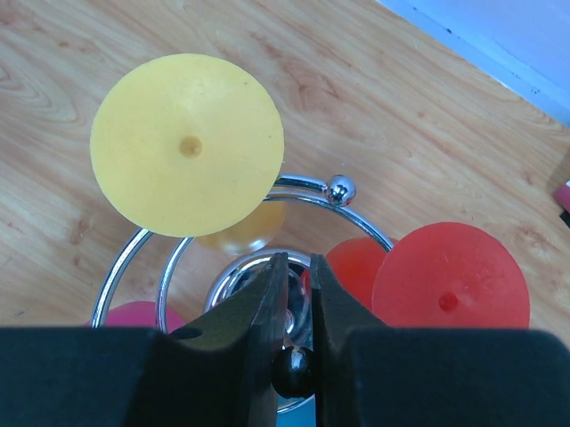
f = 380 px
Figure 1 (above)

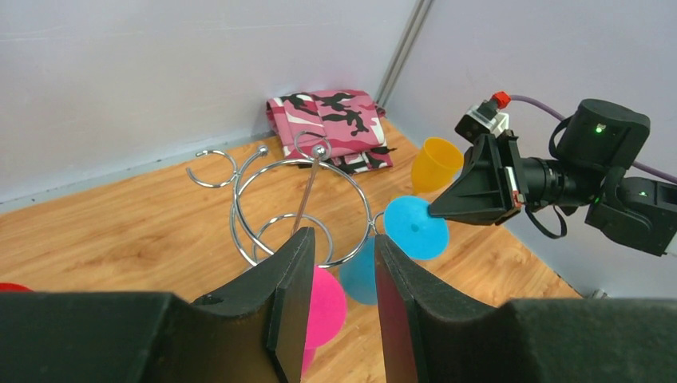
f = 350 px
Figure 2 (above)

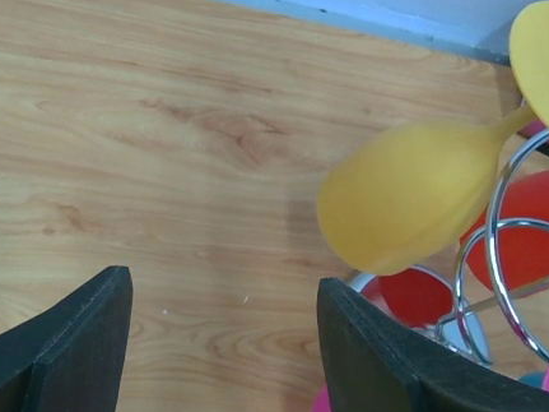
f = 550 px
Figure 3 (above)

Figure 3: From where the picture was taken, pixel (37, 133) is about 41.0 cm away.
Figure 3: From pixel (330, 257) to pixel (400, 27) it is 30.6 cm.
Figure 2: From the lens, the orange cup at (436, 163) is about 61.1 cm away.
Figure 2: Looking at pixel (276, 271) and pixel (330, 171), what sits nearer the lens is pixel (276, 271).
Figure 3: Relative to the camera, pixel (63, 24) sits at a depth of 45.5 cm.
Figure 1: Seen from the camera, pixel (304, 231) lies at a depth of 41.4 cm.
